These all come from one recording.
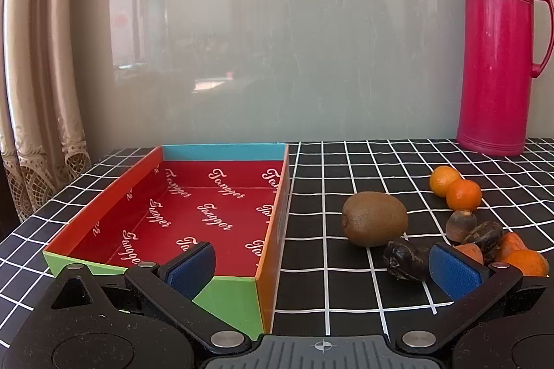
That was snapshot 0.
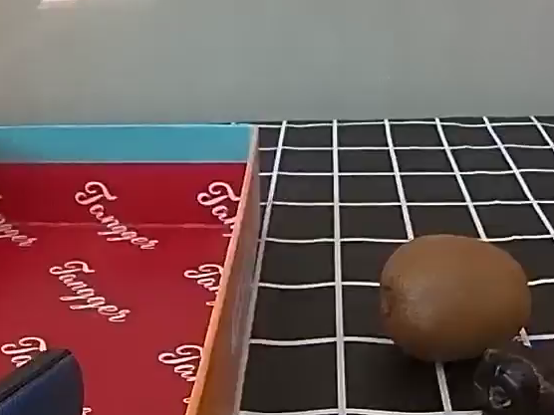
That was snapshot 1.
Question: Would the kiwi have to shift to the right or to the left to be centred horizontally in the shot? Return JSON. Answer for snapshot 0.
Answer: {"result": "left"}

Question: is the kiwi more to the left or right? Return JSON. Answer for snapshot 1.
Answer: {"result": "right"}

